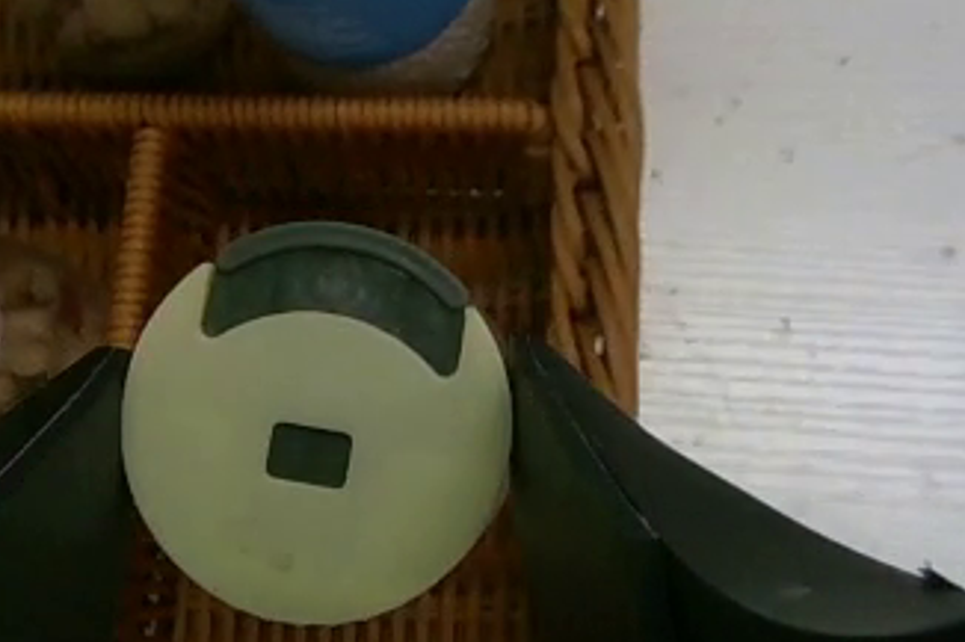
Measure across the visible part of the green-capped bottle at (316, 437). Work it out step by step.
Actual size ≈ 4.3 cm
Edges: (316, 223), (316, 622)
Size in pixels = 622 - 223 = 399 px
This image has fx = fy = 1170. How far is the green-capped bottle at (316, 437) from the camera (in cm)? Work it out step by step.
Distance = focal length * actual size / size in pixels = 1170 * 4.3 / 399 = 12.6 cm
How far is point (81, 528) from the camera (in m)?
0.110
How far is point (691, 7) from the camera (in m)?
0.311
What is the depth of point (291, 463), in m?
0.123
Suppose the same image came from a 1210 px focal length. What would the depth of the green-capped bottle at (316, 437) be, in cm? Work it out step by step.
Distance = focal length * actual size / size in pixels = 1210 * 4.3 / 399 = 13.0 cm
